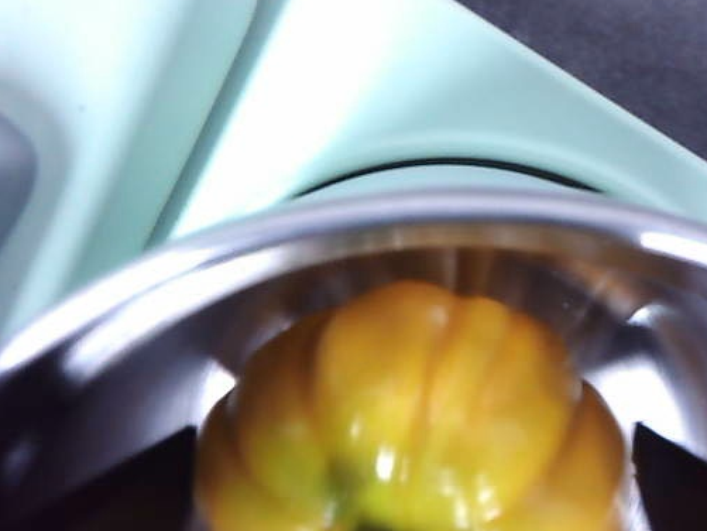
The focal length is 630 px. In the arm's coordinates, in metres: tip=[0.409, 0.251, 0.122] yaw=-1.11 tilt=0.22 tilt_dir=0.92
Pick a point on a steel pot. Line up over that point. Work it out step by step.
Steel pot: at (418, 215)
Spot straight below the gripper: (419, 444)
Gap right in the image ≈ -0.003 m
Gap up in the image ≈ 0.043 m
Image right, in the arm's axes = (cos(yaw), sin(yaw)) = (cos(-1.11), sin(-1.11)) = (0.445, -0.896)
Image up, in the arm's axes = (-sin(yaw), cos(yaw)) = (0.896, 0.445)
Move = gap right × image right + gap up × image up = -0.003 × (0.445, -0.896) + 0.043 × (0.896, 0.445) = (0.037, 0.022) m
Goal = tip + move = (0.409, 0.251) + (0.037, 0.022) = (0.446, 0.273) m
Distance to move = √(0.037² + 0.022²) = 0.043 m
Lined up already (within 0.02 m)? 0.043 ≥ 0.02, so no
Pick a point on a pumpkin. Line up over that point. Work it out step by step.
Pumpkin: at (418, 380)
Spot straight below the gripper: (419, 444)
Gap right in the image ≈ 0.001 m
Gap up in the image ≈ 0.021 m
Image right, in the arm's axes = (cos(yaw), sin(yaw)) = (cos(-1.11), sin(-1.11)) = (0.445, -0.896)
Image up, in the arm's axes = (-sin(yaw), cos(yaw)) = (0.896, 0.445)
Move = gap right × image right + gap up × image up = 0.001 × (0.445, -0.896) + 0.021 × (0.896, 0.445) = (0.019, 0.008) m
Goal = tip + move = (0.409, 0.251) + (0.019, 0.008) = (0.428, 0.259) m
Distance to move = √(0.019² + 0.008²) = 0.021 m
Lined up already (within 0.02 m)? 0.021 ≥ 0.02, so no
